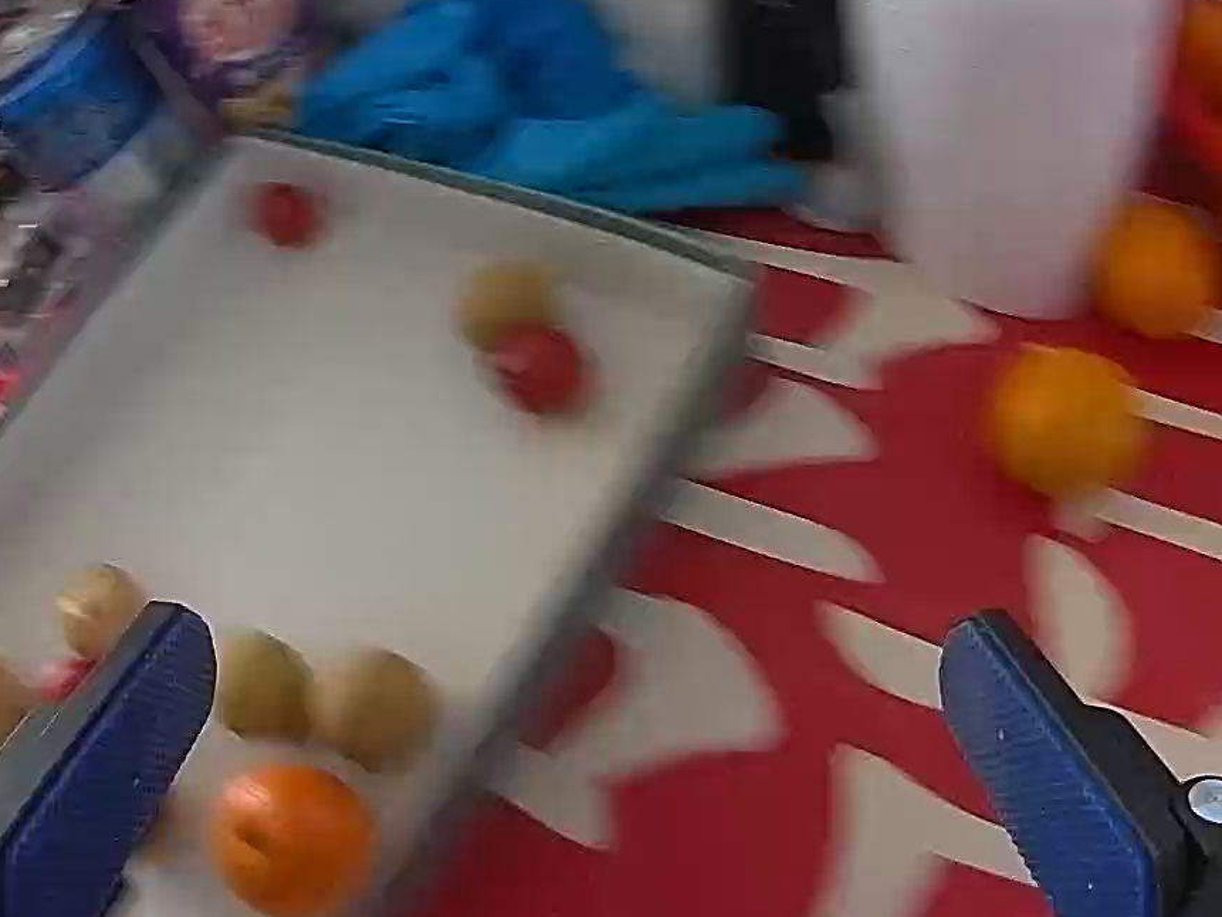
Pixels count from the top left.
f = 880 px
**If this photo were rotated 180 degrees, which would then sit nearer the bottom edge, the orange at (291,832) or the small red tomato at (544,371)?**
the small red tomato

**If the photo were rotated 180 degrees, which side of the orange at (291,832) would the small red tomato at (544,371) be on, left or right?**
left

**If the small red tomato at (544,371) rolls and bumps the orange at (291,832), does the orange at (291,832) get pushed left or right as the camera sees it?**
left

